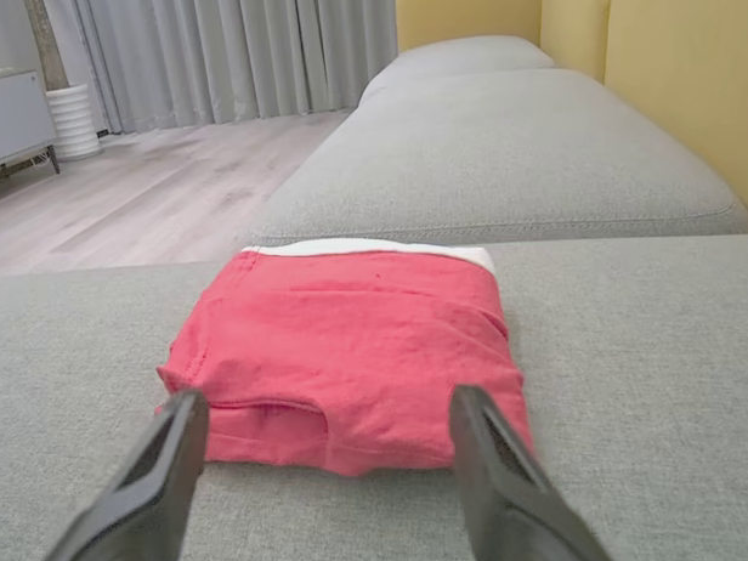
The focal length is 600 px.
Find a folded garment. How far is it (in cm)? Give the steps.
Position in the image: (349, 355)
Edge pixels: (159, 372), (508, 342)
Size in the image = √((508 - 159)² + (372 - 342)²) = 350 px
Real size ≈ 15.6 cm
Depth = focal length · real size / size in the image = 600 · 15.6 / 350 = 26.7 cm
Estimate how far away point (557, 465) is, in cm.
23.7
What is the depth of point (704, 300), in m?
0.336
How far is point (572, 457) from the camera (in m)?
0.239
